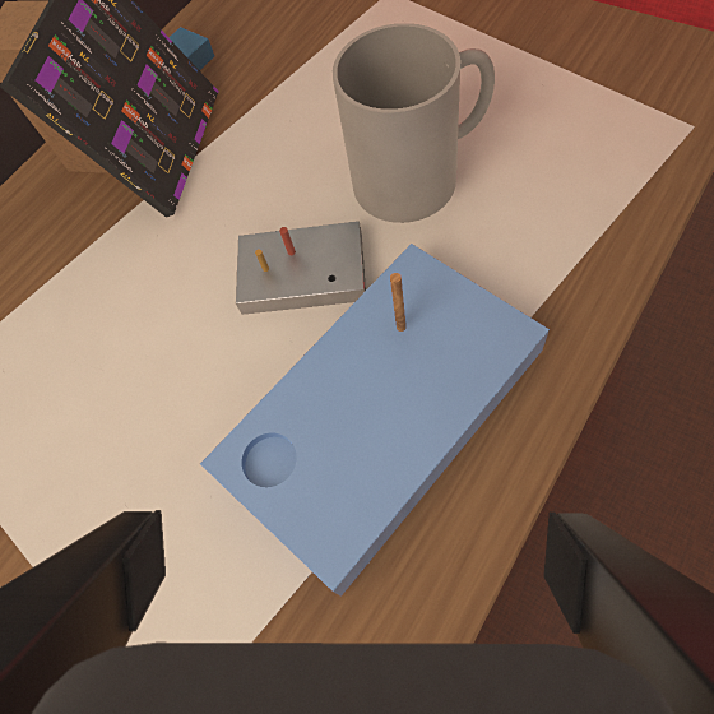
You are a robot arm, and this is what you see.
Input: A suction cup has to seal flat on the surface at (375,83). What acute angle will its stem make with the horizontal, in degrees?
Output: 0
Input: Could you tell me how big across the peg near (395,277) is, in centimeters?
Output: 0.6
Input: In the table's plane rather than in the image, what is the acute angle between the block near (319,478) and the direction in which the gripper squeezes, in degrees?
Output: 49
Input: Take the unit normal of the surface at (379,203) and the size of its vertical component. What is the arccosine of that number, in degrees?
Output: 90
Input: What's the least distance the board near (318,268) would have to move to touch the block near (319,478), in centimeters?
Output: 0.9
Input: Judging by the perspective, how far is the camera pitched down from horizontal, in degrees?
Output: 63
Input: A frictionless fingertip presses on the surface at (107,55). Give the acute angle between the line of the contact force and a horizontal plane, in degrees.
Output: 26
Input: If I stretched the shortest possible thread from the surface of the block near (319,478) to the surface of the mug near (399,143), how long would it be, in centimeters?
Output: 4.3
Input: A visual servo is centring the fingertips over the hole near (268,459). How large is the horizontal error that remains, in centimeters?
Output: 11.8
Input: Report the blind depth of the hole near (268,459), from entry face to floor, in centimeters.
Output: 0.8
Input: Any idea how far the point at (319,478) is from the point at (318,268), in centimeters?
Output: 16.1
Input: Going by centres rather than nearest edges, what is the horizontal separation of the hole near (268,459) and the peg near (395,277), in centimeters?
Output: 12.0
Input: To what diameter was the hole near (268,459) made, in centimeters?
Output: 3.4
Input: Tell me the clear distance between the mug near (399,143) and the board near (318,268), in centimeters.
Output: 1.9
